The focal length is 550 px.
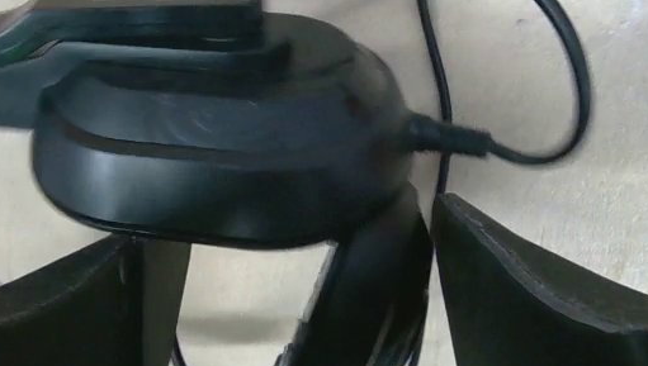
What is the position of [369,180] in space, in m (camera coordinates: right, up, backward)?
(0.009, 0.001, -0.110)

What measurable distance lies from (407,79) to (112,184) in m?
0.117

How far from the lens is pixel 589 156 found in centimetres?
18.6

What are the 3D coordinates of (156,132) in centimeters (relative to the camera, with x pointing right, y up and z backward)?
(-3.2, 1.0, -10.5)

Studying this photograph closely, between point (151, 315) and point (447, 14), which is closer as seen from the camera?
point (151, 315)

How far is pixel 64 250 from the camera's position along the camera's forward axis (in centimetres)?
25.7

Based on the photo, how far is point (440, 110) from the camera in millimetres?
192

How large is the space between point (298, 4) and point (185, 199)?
0.362ft

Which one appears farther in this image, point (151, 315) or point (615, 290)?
point (151, 315)

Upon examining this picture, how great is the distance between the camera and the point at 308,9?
0.623 ft

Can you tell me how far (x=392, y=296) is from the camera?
12.2cm

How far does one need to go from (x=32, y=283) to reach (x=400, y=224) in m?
0.072

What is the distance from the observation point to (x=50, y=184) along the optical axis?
0.109 m

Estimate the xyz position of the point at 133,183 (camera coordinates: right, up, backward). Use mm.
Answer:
(-36, 0, -103)

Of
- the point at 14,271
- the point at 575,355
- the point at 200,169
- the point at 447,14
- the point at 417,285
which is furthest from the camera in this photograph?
the point at 14,271

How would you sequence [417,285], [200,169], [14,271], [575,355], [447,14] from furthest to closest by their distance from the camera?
[14,271] → [447,14] → [417,285] → [200,169] → [575,355]

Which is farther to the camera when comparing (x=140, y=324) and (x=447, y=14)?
(x=447, y=14)

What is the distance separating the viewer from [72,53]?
11.6cm

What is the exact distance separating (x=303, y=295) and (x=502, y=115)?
0.357 ft

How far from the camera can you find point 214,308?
24.8 cm

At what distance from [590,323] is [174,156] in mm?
73

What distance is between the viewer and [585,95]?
0.179 m
